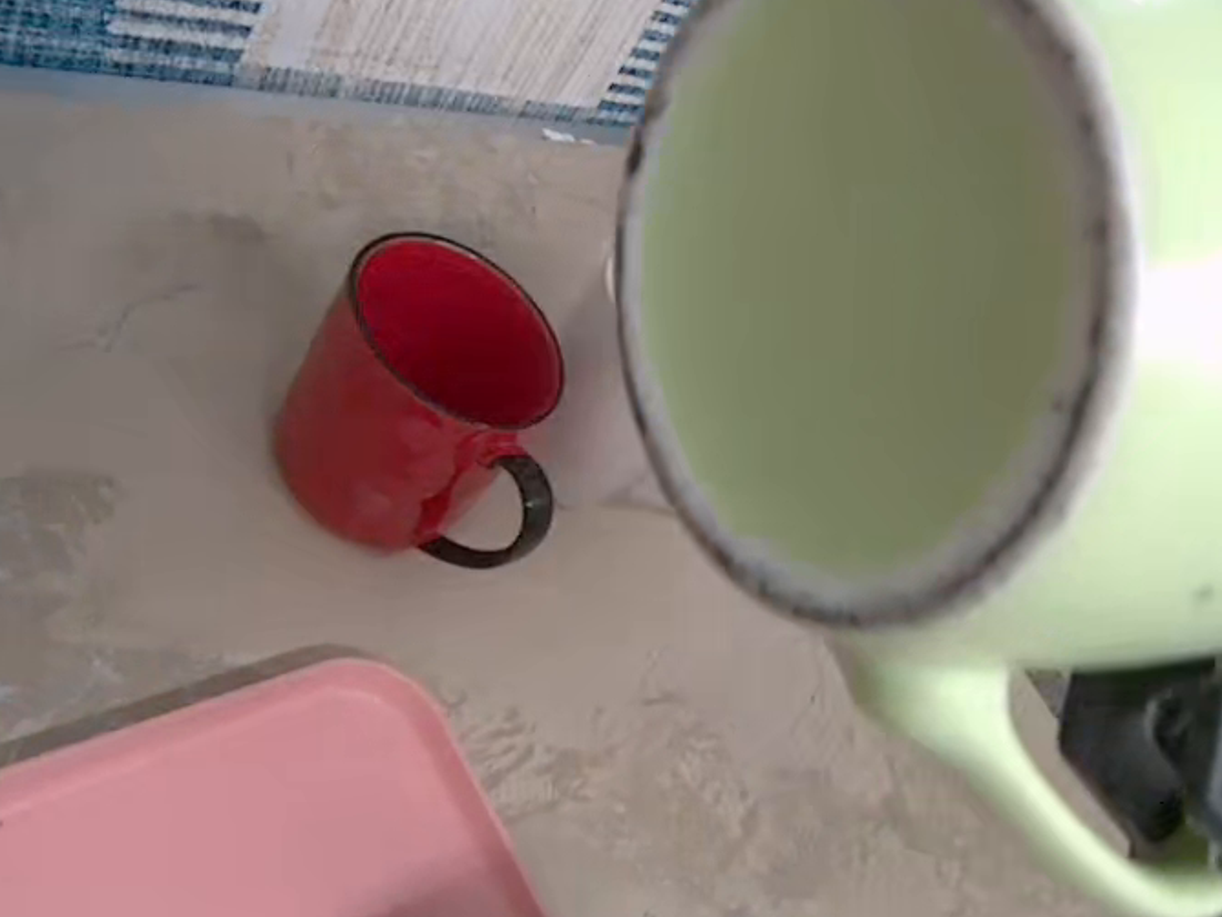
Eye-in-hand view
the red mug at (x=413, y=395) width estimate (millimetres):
93
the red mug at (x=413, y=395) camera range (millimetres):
427
